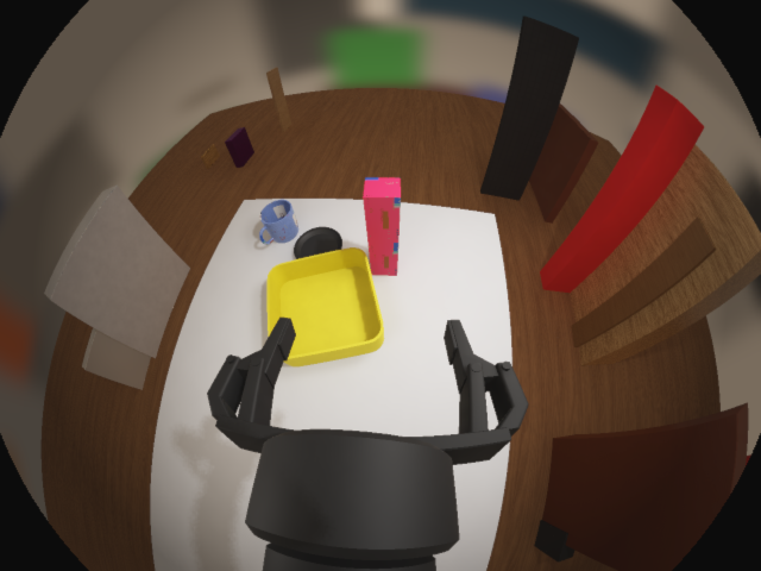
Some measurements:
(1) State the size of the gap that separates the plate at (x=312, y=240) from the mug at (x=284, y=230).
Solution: 2.4 cm.
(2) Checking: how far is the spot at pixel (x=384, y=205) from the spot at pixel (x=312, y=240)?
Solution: 33.2 cm.
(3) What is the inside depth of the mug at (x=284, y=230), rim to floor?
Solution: 8.5 cm.
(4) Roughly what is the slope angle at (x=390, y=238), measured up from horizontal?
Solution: 90 degrees.
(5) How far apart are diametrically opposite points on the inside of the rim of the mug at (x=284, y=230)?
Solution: 8.8 cm.
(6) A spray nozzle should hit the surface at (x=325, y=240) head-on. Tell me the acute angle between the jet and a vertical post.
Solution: 1 degree.
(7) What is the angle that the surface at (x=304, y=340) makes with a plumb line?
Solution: 90 degrees.
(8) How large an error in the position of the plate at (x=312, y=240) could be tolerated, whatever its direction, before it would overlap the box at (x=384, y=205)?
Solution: 8.3 cm.
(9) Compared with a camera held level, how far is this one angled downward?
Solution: 61 degrees.
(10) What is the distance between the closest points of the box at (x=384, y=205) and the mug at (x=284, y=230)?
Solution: 23.6 cm.
